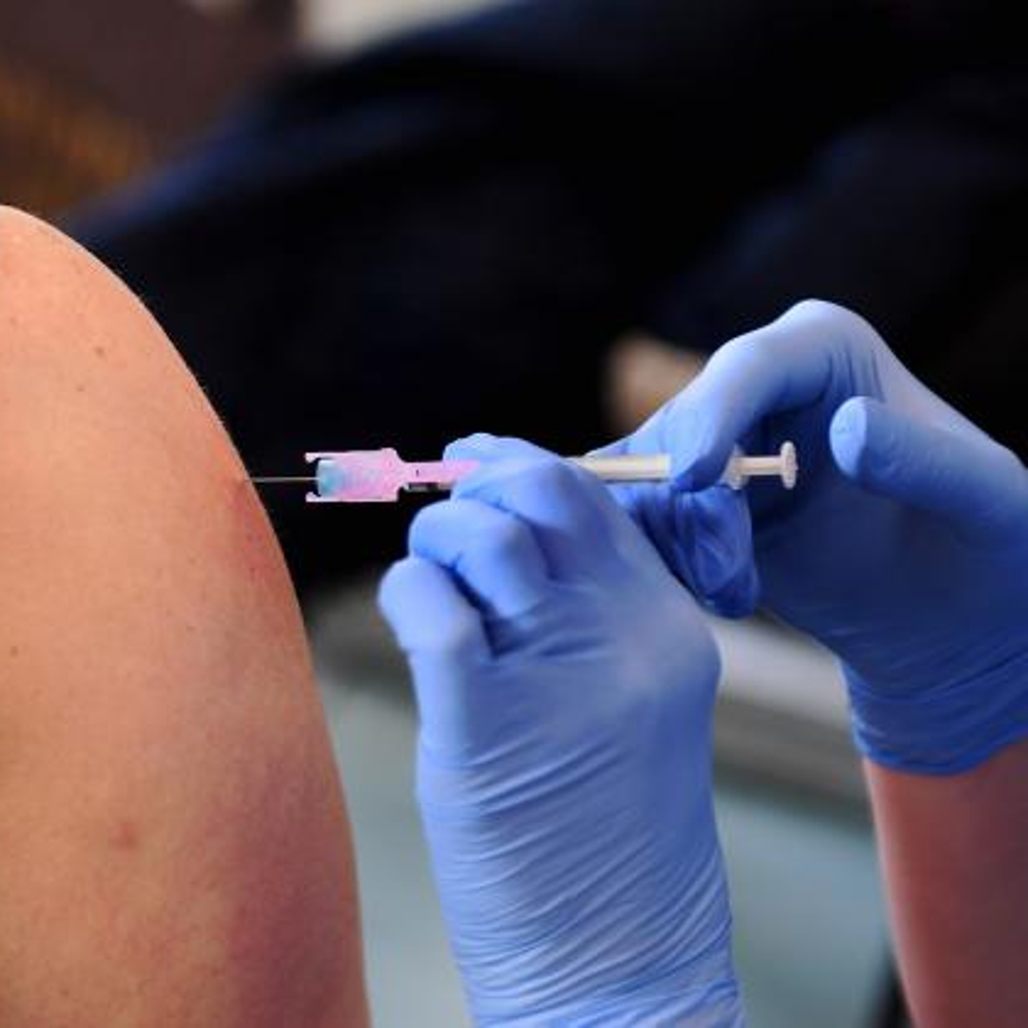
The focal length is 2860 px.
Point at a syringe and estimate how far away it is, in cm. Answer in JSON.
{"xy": [444, 473], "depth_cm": 68.5}
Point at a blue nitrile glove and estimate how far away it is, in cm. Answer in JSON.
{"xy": [877, 542], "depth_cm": 73.5}
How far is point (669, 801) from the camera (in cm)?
67.8
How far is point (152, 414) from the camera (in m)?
0.68
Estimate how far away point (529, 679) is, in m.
0.65
